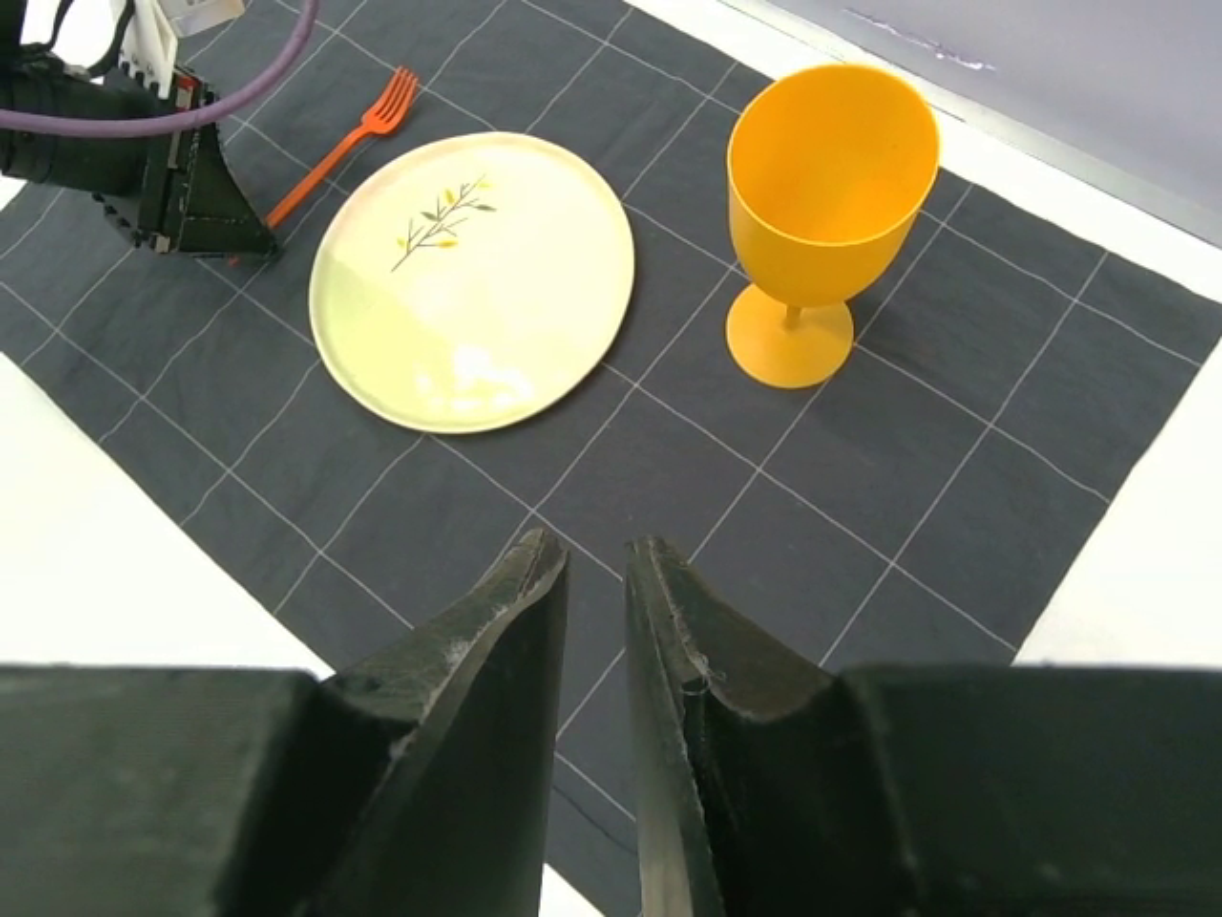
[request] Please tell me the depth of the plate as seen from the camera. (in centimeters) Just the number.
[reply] 47.9
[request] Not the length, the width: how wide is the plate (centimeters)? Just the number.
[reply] 21.1
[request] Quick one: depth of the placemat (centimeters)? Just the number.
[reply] 41.1
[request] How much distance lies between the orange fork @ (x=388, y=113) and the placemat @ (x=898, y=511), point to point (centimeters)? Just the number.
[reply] 43.1
